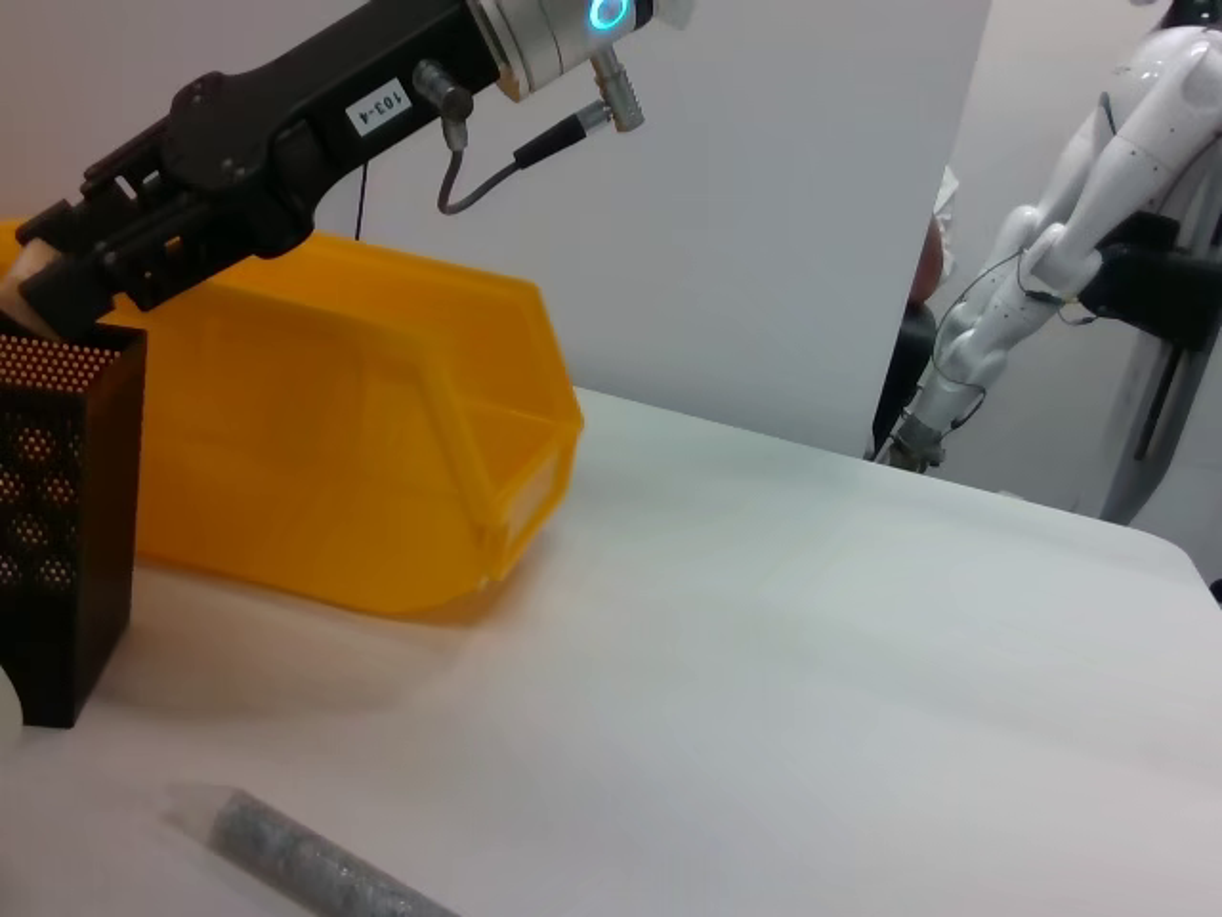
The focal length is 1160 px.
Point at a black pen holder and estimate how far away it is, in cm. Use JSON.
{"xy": [60, 537], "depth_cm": 33.8}
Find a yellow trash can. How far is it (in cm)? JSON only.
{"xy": [363, 440], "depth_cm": 42.8}
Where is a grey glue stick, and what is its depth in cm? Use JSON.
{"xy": [306, 860], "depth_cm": 30.9}
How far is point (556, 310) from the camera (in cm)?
86.4
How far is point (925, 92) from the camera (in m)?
0.78
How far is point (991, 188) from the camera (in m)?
2.36
